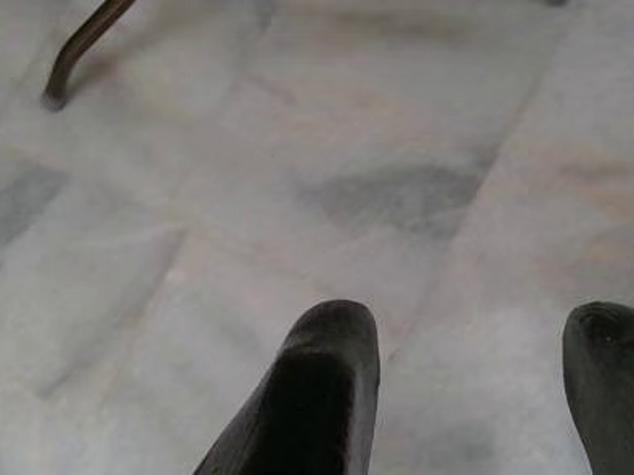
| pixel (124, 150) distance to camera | 84.3 cm |
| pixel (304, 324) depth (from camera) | 10.2 cm |
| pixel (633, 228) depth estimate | 65.3 cm |
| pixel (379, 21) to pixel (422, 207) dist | 26.3 cm |
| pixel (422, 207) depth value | 71.2 cm |
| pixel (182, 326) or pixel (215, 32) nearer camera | pixel (182, 326) |
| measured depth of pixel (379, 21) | 82.0 cm |
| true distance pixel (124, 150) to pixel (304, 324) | 78.7 cm |
